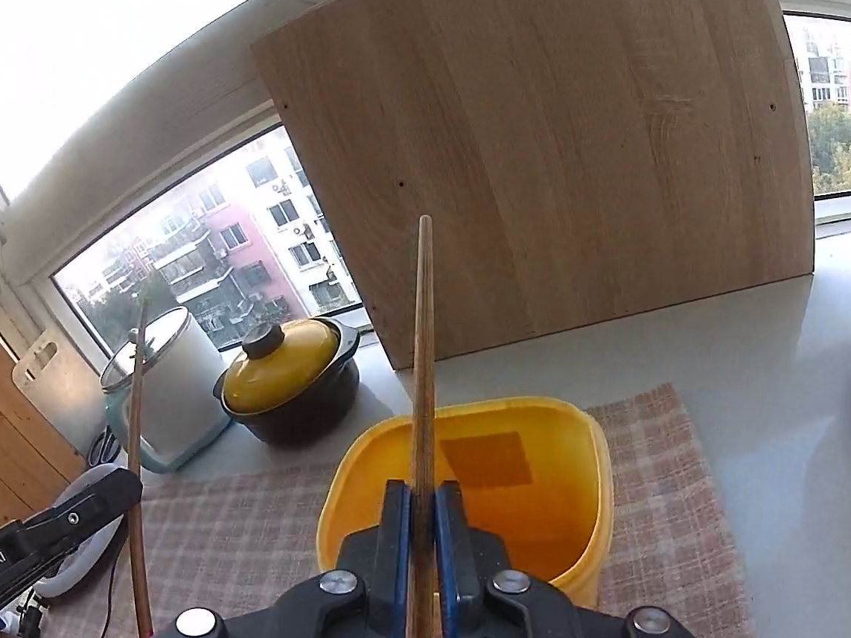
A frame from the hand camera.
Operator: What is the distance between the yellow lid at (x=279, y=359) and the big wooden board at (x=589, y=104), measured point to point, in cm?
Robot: 40.9 cm.
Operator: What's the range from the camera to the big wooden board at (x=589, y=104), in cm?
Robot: 35.4 cm.
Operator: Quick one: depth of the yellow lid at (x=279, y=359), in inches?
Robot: 18.8 in.
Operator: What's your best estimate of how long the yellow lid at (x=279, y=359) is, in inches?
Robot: 5.7 in.
